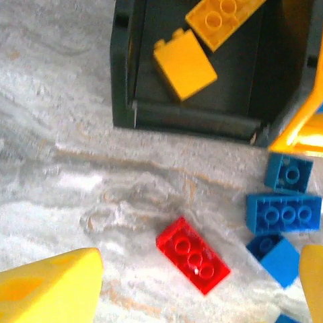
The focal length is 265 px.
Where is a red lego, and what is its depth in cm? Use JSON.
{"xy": [192, 256], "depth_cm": 22.4}
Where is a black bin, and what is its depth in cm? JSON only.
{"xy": [178, 118], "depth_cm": 18.5}
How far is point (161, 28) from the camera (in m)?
0.212
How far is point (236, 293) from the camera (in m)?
0.258
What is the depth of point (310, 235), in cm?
26.6
